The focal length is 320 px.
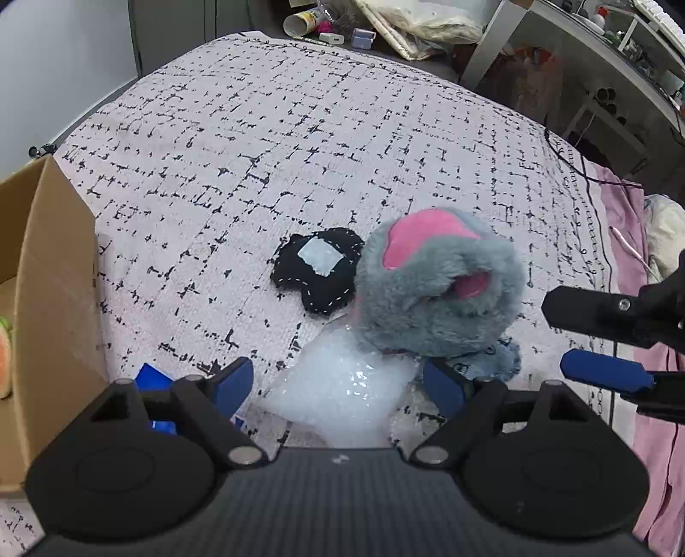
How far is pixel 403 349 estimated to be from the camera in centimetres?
16.6

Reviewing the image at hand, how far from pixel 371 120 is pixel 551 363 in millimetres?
300

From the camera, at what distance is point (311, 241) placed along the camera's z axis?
20.5cm

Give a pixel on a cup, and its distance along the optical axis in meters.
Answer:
[302,21], 0.528 meters

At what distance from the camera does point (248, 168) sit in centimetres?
25.8

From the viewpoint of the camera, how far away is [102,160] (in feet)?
0.814

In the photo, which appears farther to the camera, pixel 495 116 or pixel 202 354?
pixel 495 116

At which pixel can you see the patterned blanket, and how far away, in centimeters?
[256, 150], 27.2 centimeters

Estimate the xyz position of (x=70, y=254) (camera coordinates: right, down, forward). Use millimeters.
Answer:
(-169, -20, 147)

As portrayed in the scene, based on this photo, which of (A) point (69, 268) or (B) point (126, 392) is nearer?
(B) point (126, 392)

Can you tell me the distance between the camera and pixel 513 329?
20.1cm

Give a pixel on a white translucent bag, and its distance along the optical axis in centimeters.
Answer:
[342, 385], 16.6 centimeters

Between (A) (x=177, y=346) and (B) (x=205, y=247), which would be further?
(B) (x=205, y=247)

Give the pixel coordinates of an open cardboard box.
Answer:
[46,300]

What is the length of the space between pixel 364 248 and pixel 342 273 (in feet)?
0.095

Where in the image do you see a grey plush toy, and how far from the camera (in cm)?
(436, 295), 14.5 cm

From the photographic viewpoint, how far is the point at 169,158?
10.05 inches

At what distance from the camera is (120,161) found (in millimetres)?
249

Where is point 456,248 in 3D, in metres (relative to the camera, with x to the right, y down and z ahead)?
(0.051, -0.016, 0.132)

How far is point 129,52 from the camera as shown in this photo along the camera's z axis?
91.2 centimetres

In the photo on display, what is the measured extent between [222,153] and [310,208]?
0.108 m

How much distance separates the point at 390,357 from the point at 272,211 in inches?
5.63
